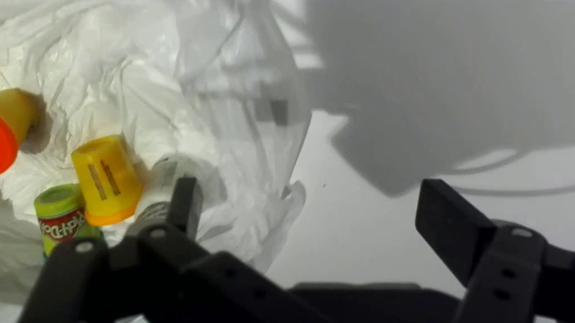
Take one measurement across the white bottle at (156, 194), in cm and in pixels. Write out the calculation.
True size ≈ 6.1 cm
Endpoints: (135, 218), (188, 158)
Size in the image = √((188 - 135)² + (218 - 158)²) = 80 px
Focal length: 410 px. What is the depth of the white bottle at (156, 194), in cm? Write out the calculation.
Distance from the camera = focal length × true size / size in the image = 410 × 6.1 / 80 = 31.3 cm
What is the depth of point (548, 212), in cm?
34.7
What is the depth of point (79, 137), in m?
0.323
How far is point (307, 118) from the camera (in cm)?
30.9
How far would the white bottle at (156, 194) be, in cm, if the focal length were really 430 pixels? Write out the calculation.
Distance from the camera = focal length × true size / size in the image = 430 × 6.1 / 80 = 32.8 cm
